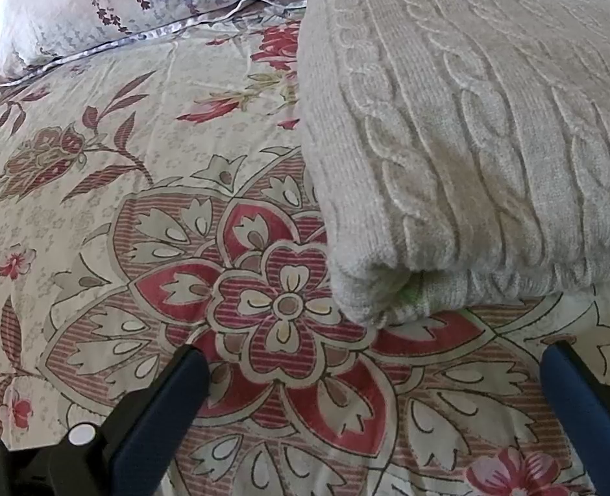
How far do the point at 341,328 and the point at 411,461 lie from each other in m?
0.046

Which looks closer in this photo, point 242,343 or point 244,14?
point 242,343

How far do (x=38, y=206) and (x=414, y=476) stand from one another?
21.9 cm

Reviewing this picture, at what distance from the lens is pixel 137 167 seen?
0.189 metres

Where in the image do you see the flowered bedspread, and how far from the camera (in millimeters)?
(74,219), 175 millimeters

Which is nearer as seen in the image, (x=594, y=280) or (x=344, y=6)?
(x=594, y=280)

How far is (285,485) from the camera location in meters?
0.096

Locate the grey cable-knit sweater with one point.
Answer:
(541, 134)

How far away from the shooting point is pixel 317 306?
0.414 feet

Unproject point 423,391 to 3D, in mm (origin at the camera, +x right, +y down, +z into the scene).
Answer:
(33, 41, 105)

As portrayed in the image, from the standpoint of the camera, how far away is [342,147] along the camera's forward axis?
109mm

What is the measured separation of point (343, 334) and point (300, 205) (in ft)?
0.184

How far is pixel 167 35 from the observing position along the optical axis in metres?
0.295

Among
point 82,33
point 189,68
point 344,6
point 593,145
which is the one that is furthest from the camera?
point 82,33

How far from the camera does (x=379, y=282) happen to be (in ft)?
0.320

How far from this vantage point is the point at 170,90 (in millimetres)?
232

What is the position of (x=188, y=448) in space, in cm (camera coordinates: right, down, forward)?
(-3.7, 6.0, 10.6)

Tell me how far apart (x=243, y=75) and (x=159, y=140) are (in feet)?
0.221

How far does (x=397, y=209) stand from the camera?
9.3 cm
